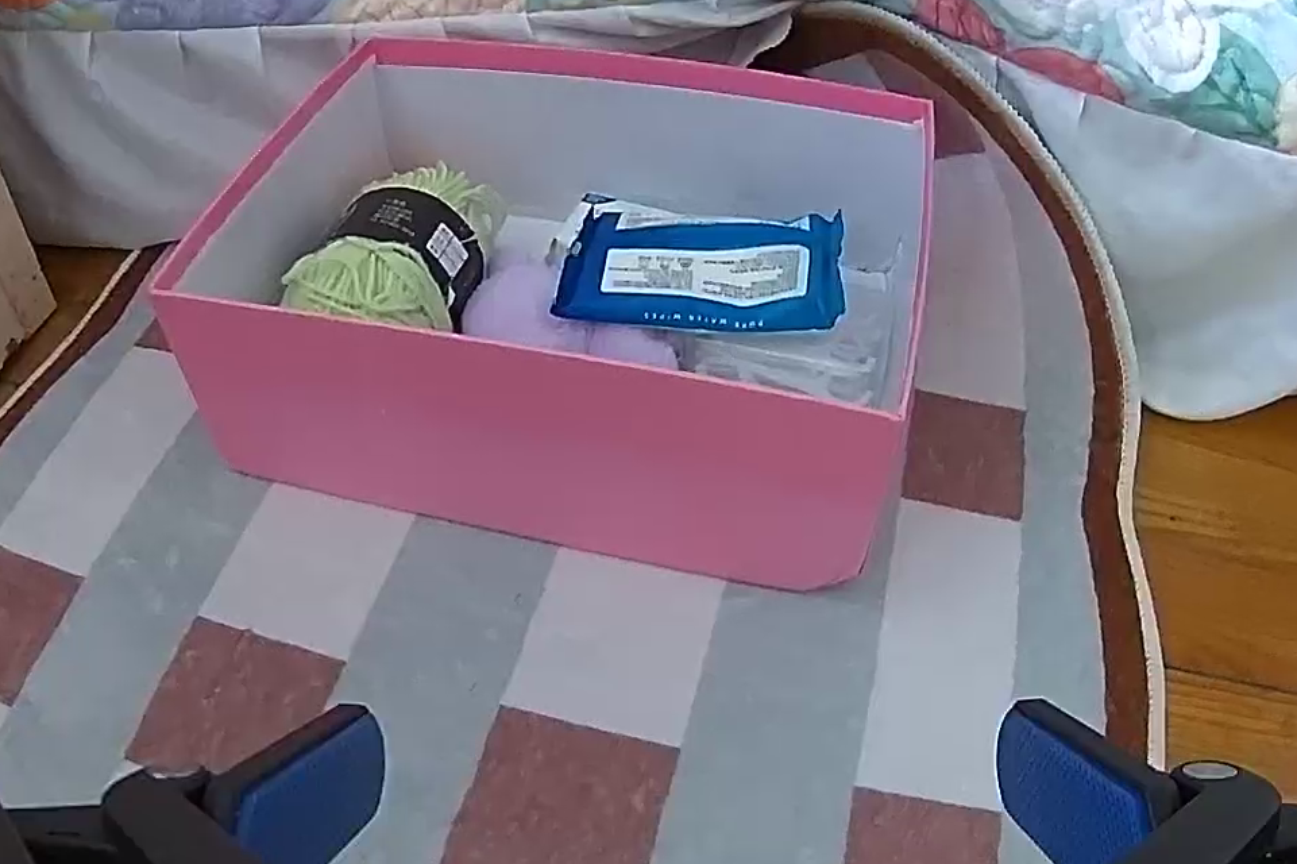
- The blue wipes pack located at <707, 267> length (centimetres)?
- 12.5 centimetres
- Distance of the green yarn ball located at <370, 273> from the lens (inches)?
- 15.6 inches
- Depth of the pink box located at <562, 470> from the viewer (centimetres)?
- 36.3 centimetres
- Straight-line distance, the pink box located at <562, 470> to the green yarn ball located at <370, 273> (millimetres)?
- 124 millimetres
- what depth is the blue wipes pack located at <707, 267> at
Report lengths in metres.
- 0.433 metres
